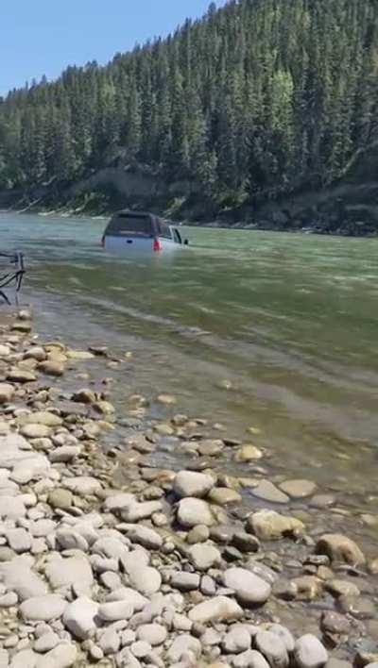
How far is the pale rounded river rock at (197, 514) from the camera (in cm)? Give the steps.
Edge pixels: (175, 514), (212, 514)
True size ≈ 34.8 cm
Apparent size = 212 − 175 = 37 px
Focal length ≈ 650 px
Depth = focal length × true size / apparent size = 650 × 34.8 / 37 = 611.4 cm
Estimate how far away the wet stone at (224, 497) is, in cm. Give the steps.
Edge pixels: (208, 493), (241, 500)
True size ≈ 35.2 cm
Apparent size = √((241 − 208)² + (500 − 493)²) = 34 px
Depth = focal length × true size / apparent size = 650 × 35.2 / 34 = 672.9 cm
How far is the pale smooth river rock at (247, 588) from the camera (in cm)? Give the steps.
Edge pixels: (223, 574), (268, 599)
True size ≈ 39.9 cm
Apparent size = √((268 − 223)² + (599 − 574)²) = 51 px
Depth = focal length × true size / apparent size = 650 × 39.9 / 51 = 508.5 cm
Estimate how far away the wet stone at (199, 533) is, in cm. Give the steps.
Edge pixels: (187, 534), (209, 534)
True size ≈ 20.2 cm
Apparent size = 209 − 187 = 22 px
Depth = focal length × true size / apparent size = 650 × 20.2 / 22 = 596.8 cm
